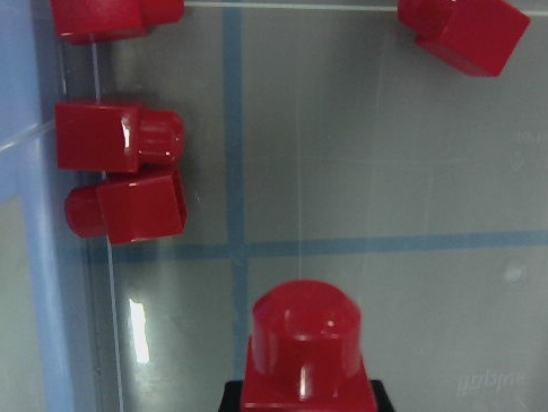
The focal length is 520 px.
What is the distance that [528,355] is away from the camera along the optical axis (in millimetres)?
354

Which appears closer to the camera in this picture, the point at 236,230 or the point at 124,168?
the point at 124,168

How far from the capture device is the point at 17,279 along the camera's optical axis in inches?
8.38

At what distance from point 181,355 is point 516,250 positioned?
22.0 cm

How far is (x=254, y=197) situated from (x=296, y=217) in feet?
0.091

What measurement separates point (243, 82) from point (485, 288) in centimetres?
19.9

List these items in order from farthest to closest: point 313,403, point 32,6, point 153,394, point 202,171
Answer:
point 153,394, point 202,171, point 32,6, point 313,403

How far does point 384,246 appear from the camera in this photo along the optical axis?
0.319 metres

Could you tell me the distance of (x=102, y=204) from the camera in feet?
0.822

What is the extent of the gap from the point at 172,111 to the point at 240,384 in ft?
0.589

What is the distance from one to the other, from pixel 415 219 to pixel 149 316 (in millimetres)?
170

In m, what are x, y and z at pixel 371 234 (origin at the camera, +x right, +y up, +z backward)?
(0.058, -0.017, -0.315)

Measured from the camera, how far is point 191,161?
289 millimetres

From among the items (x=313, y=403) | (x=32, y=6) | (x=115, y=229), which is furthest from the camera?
(x=115, y=229)

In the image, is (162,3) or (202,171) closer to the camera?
(162,3)

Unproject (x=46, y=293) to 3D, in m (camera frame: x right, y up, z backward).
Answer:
(-0.108, -0.042, -0.246)

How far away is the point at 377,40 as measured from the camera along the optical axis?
28.5 centimetres

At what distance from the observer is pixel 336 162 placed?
0.985ft

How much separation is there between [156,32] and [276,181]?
0.101 meters

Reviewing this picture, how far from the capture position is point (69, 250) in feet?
0.897

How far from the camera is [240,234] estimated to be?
304 mm

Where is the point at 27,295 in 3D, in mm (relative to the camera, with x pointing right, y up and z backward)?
(-107, -39, -223)
